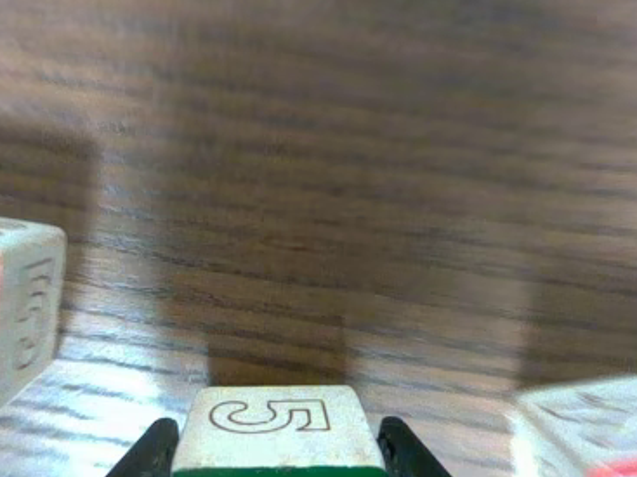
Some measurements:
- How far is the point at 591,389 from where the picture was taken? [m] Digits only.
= 0.120
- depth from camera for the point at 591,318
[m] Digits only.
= 0.123
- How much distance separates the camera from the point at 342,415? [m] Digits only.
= 0.087
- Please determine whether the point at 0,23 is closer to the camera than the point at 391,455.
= no
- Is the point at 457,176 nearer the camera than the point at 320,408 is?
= no
